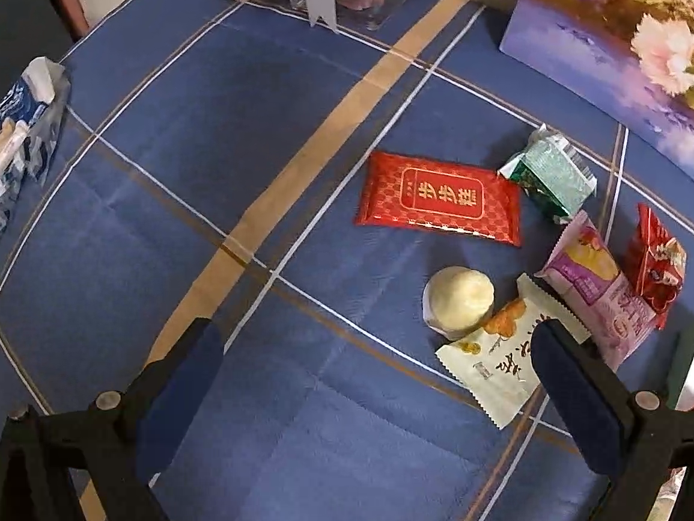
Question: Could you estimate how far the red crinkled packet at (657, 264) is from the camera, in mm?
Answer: roughly 207 mm

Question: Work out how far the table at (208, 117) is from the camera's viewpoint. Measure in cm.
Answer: roughly 28.8 cm

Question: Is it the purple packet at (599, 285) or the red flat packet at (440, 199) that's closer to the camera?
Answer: the purple packet

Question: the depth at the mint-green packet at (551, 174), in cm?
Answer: roughly 25.1 cm

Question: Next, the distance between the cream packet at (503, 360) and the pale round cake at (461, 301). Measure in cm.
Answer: roughly 4.9 cm

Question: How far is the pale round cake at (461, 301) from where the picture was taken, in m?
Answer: roughly 0.205 m

